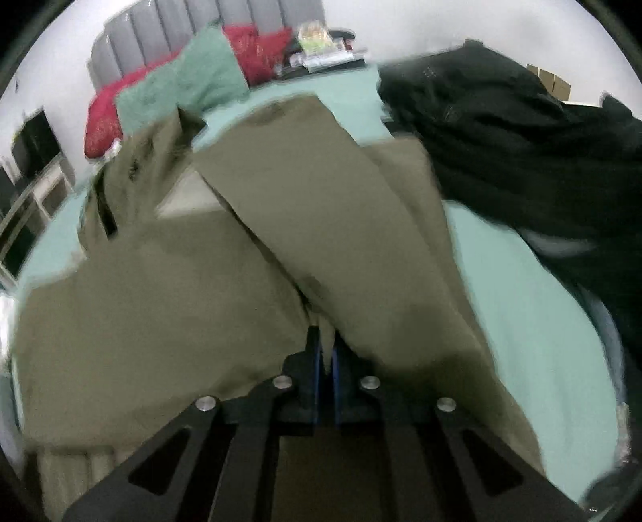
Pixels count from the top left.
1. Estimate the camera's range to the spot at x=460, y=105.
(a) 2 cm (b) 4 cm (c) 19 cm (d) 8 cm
(c)
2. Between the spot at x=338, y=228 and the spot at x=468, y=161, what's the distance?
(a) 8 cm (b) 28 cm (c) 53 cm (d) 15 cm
(d)
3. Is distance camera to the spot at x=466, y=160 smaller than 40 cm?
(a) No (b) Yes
(b)
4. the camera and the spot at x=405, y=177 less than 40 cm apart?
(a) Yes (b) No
(a)
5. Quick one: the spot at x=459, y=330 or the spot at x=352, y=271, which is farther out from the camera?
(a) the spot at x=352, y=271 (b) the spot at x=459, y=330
(a)
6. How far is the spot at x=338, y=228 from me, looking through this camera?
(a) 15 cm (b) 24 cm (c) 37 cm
(a)
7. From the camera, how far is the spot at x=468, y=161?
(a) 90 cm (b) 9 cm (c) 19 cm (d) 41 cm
(c)
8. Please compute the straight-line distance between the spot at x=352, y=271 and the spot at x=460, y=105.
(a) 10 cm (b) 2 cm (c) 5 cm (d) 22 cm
(d)
